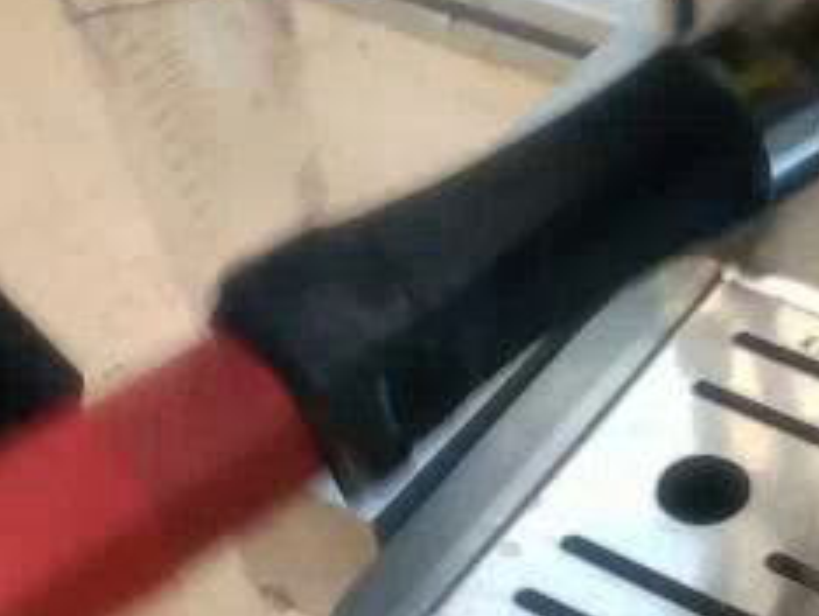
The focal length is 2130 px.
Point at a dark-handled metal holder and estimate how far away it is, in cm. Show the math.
Pixel: (498, 267)
Edge pixels: (359, 215), (481, 390)
Size in the image = sqrt((481 - 359)**2 + (390 - 215)**2) = 213 px
Actual size ~ 2.7 cm
Distance from the camera = focal length * actual size / size in the image = 2130 * 2.7 / 213 = 27.0 cm
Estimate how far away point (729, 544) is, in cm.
41.4
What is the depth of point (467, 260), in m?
0.271
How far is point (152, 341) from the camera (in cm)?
56.0
